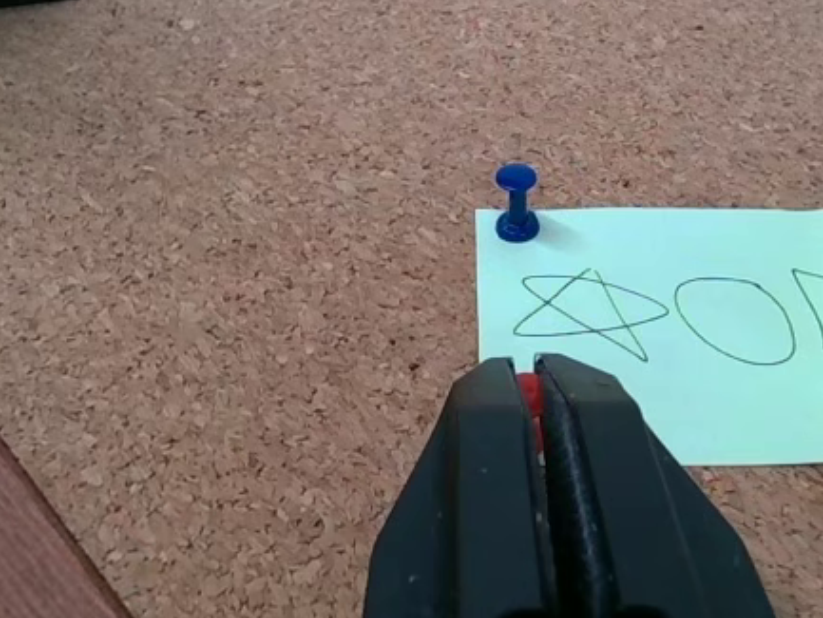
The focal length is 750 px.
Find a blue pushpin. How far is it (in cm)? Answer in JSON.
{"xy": [516, 202], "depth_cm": 12.6}
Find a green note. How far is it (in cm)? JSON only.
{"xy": [706, 331], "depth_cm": 11.9}
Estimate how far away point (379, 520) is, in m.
0.099
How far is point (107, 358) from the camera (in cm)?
11.4
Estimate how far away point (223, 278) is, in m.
0.124
